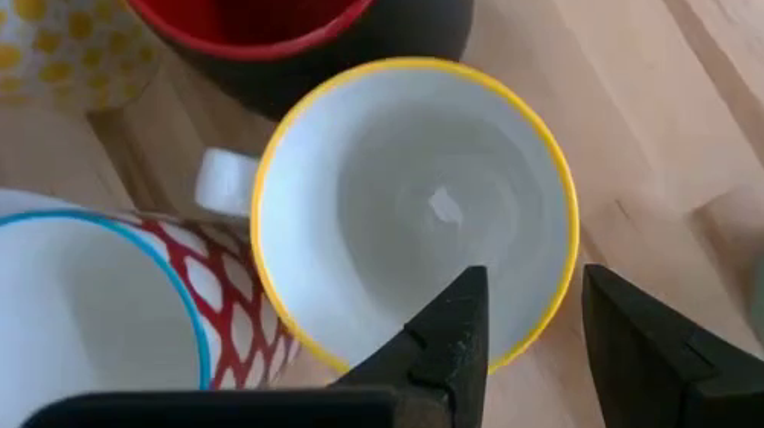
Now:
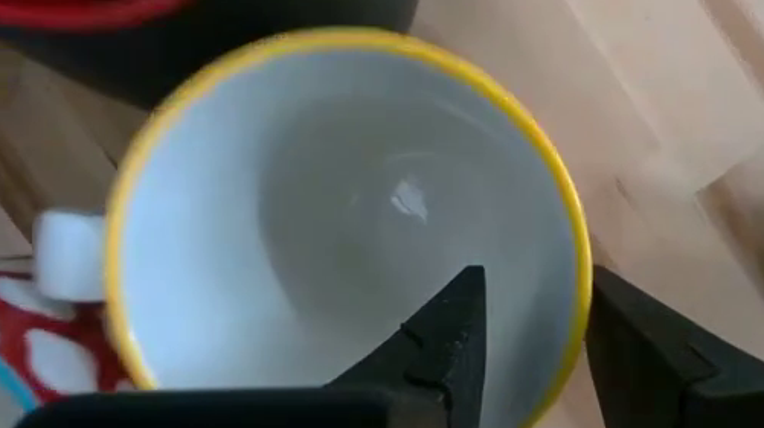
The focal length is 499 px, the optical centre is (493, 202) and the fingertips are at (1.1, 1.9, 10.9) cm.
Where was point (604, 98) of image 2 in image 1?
[611, 130]
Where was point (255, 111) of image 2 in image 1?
[349, 119]
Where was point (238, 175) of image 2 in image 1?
[330, 165]
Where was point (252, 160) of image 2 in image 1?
[341, 159]
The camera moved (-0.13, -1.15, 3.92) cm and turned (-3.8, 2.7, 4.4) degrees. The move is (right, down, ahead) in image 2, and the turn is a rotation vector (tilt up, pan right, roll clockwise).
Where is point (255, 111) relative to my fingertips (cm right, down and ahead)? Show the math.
Match in image 1: (349, 119)
Lens distortion: small
With the camera's turn undone = (349, 119) rotated by (3.8, -2.7, -4.4) degrees = (314, 96)
Disparity in x = 314 - 255 = 59 px
Pixels from centre = 314 - 493 = -179 px
Depth = (focal length · move right - pixels from centre · move ahead) / disparity = (499 · (-0.13) - (-179) · 3.92) / 59 = (-64.87 - (-701.68)) / 59 = 636.81 / 59 = 10.8 cm
Right of the camera = (x - centre x) · depth / focal length = (255 - 493) · 10.8 / 499 = -5.2 cm
Down from the camera = (y - centre y) · depth / focal length = (111 - 202) · 10.8 / 499 = -2.0 cm
Offset = (right, down, depth) - fingertips = (-5.2, -2.0, 10.8) - (1.1, 1.9, 10.9) = (-6.3, -3.9, -0.1) cm
Would closing now pinch that exact spot? no
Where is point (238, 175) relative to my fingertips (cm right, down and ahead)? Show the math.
Match in image 1: (330, 165)
Lens distortion: small
With the camera's turn undone = (330, 165) rotated by (3.8, -2.7, -4.4) degrees = (299, 144)
Disparity in x = 299 - 238 = 61 px
Pixels from centre = 299 - 493 = -194 px
Depth = (focal length · move right - pixels from centre · move ahead) / disparity = (499 · (-0.13) - (-194) · 3.92) / 61 = (-64.87 - (-760.48)) / 61 = 695.61 / 61 = 11.4 cm
Right of the camera = (x - centre x) · depth / focal length = (238 - 493) · 11.4 / 499 = -5.8 cm
Down from the camera = (y - centre y) · depth / focal length = (175 - 202) · 11.4 / 499 = -0.6 cm
Offset = (right, down, depth) - fingertips = (-5.8, -0.6, 11.4) - (1.1, 1.9, 10.9) = (-6.9, -2.5, 0.5) cm
Would closing now pinch that exact spot? no
